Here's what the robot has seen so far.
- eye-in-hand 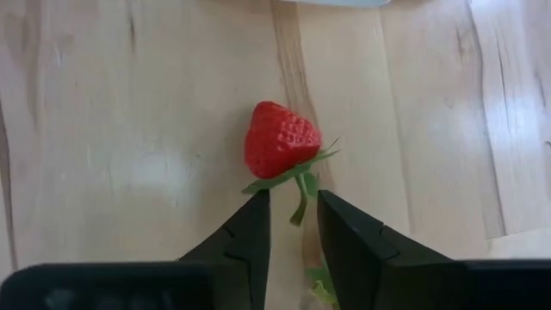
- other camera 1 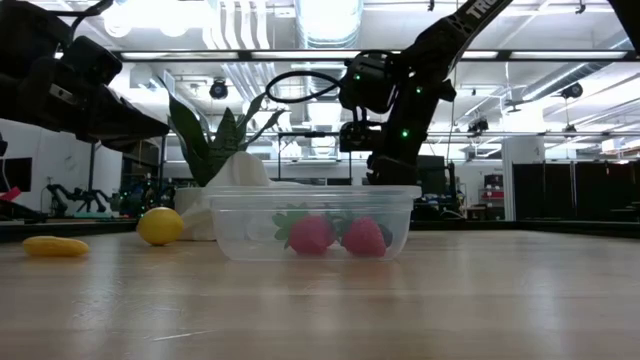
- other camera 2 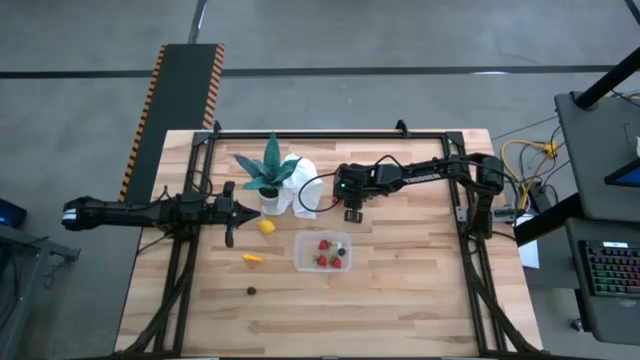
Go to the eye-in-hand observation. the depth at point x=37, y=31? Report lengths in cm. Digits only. 11.4
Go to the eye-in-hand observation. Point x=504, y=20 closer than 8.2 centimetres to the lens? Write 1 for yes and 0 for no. 0
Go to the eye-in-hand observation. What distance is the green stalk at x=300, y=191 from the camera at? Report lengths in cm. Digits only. 12.8
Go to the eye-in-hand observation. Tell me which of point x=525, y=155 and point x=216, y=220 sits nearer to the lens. point x=216, y=220
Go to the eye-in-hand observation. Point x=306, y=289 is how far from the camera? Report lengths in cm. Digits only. 13.3
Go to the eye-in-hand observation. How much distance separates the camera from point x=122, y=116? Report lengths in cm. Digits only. 11.9
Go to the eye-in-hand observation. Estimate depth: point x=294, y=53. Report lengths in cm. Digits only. 13.2
